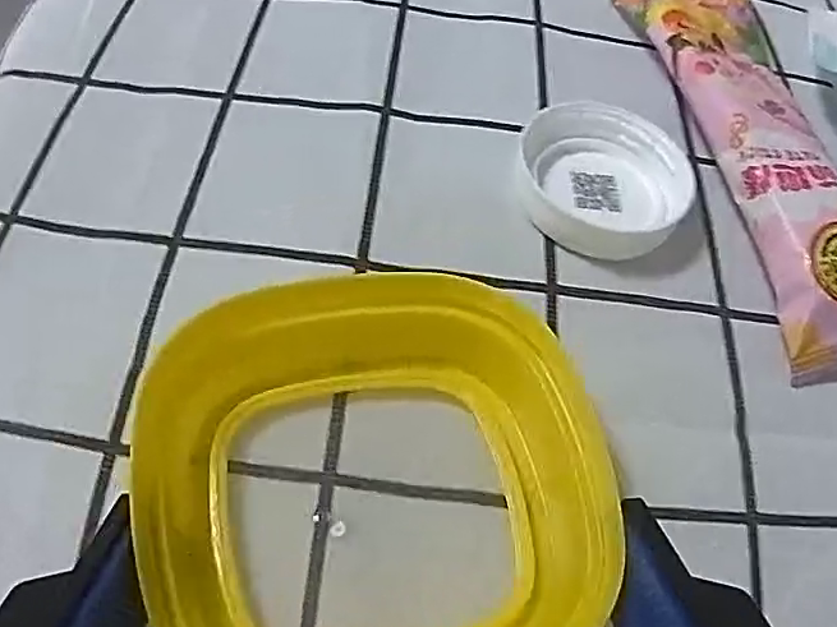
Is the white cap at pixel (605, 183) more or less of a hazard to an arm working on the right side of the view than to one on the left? More
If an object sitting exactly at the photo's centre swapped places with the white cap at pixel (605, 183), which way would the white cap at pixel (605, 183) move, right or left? Left
